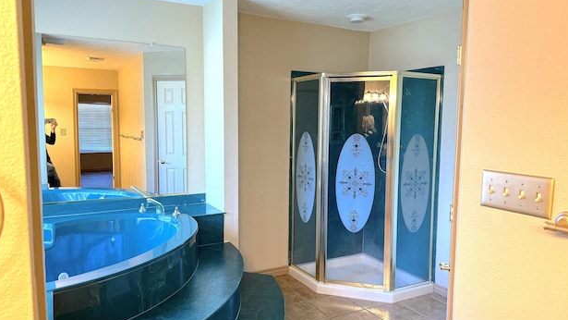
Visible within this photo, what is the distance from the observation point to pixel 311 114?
11.9 feet

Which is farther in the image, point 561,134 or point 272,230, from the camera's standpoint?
point 272,230

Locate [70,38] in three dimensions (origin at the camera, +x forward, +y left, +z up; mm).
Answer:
(2822, 1525, 869)

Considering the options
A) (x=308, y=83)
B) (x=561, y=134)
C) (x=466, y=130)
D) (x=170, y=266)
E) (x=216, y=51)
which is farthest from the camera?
(x=308, y=83)

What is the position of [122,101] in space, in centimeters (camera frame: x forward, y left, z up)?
(321, 131, 48)

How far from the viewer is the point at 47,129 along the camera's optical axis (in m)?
2.96

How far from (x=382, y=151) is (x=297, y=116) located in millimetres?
843

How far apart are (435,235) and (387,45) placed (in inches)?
72.1

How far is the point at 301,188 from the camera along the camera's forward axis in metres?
3.74

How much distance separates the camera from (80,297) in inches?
72.6

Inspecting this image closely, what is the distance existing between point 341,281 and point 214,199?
4.29 ft

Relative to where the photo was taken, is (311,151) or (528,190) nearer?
(528,190)

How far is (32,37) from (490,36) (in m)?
1.22

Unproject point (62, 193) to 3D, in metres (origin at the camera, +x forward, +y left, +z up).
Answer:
(3.01, 1.68, -0.26)

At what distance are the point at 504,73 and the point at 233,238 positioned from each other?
2.44 m

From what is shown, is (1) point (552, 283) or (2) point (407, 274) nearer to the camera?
(1) point (552, 283)

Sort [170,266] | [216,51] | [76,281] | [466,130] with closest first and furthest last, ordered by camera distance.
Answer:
[466,130] → [76,281] → [170,266] → [216,51]

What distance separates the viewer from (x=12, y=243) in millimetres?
525

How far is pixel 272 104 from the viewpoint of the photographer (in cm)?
358

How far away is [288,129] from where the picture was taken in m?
3.69

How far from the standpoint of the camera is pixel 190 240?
2.54 meters

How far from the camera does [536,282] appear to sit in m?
1.13

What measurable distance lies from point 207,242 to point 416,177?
186 cm
